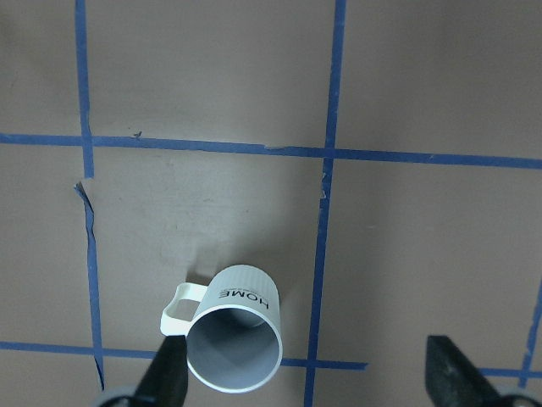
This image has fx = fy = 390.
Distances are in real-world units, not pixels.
Distance (the spot at (412, 153), the spot at (447, 281)) - 14.4cm
depth to the spot at (20, 155) - 39.3cm
the spot at (189, 17) compared to the spot at (447, 281), nearer - the spot at (189, 17)
range the spot at (189, 17) to the spot at (405, 328) - 38.6cm
depth reading for the spot at (412, 153) - 38.7cm
